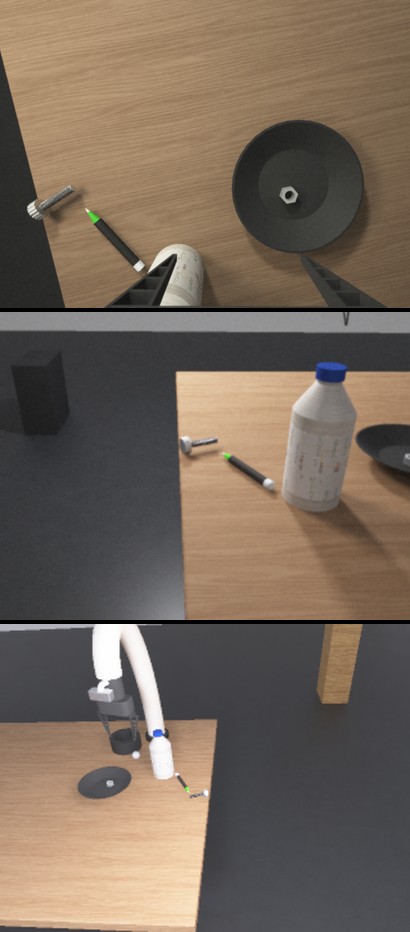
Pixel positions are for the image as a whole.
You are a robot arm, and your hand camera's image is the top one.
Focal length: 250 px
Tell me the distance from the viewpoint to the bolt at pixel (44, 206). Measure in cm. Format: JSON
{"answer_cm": 32.9}
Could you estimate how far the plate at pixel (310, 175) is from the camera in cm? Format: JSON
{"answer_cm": 32.5}
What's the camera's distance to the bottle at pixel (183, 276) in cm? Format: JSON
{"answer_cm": 26.3}
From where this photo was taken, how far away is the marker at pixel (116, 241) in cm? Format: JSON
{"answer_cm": 33.3}
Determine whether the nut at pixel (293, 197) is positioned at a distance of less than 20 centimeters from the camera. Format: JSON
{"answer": false}
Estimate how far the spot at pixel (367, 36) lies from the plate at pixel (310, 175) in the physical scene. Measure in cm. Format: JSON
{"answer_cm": 19.8}
